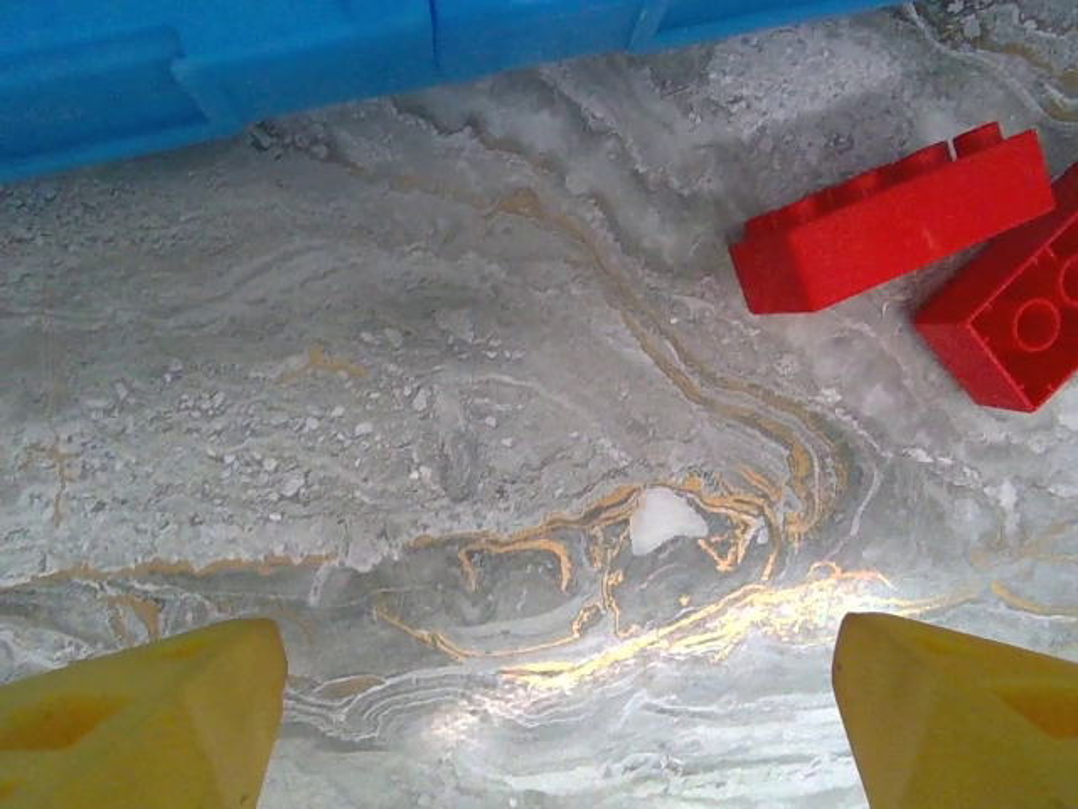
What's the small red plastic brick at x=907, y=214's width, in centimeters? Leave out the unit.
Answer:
2.4
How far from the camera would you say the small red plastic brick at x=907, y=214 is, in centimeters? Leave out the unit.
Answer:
14.5
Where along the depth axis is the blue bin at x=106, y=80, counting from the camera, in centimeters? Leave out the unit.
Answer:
10.4
